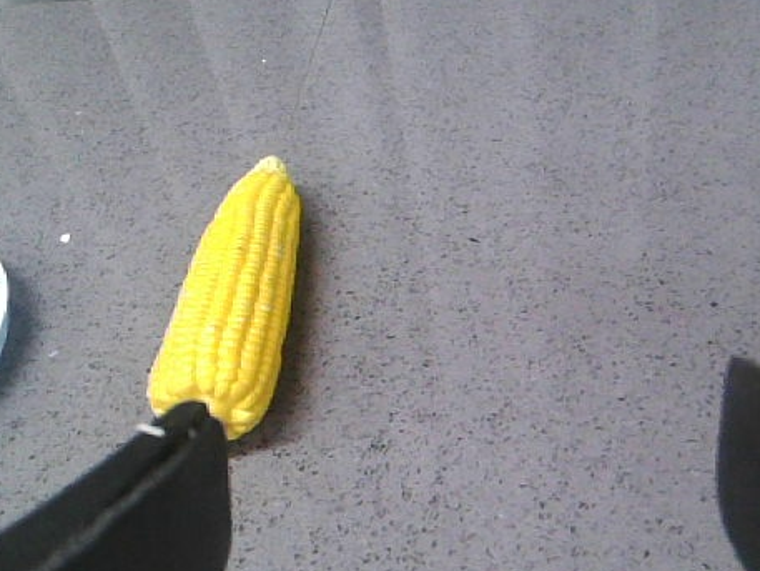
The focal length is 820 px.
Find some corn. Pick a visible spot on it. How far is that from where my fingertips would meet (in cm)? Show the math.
Where the fingertips would meet: at (483, 453), depth ≈ 11.7 cm
Corn: at (222, 348), depth ≈ 32.9 cm
Forward = object depth − fingertip depth = 32.9 − 11.7 = 21.2 cm
Right of the fingertips ≈ -9.9 cm
Down from the fingertips ≈ 1.6 cm
Straight-line distance = √(forward² + right² + down²) = √(21.2² + (-9.9)² + 1.6²) = 23.5 cm
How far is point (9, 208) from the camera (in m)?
0.49
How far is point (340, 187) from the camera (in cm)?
48.5
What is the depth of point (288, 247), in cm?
39.9
